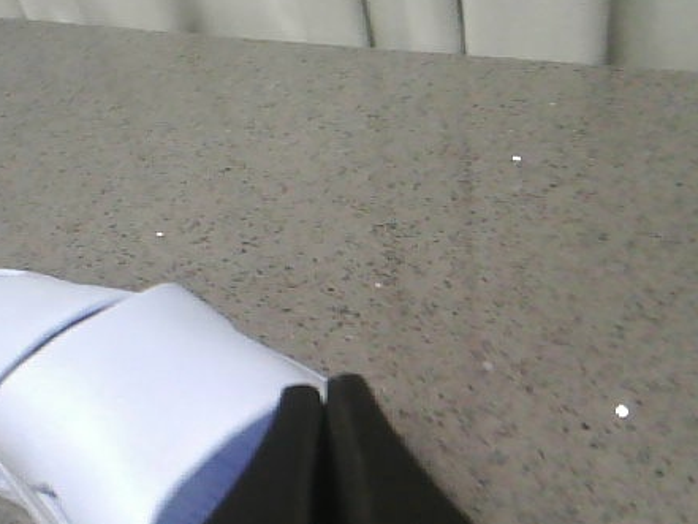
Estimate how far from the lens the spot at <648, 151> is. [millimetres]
435 mm
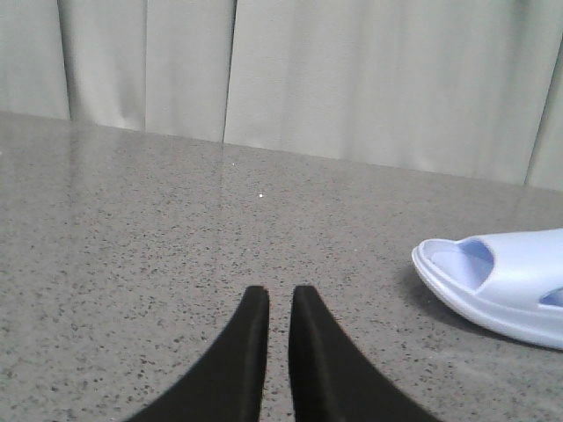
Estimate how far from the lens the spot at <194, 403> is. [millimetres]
64 mm
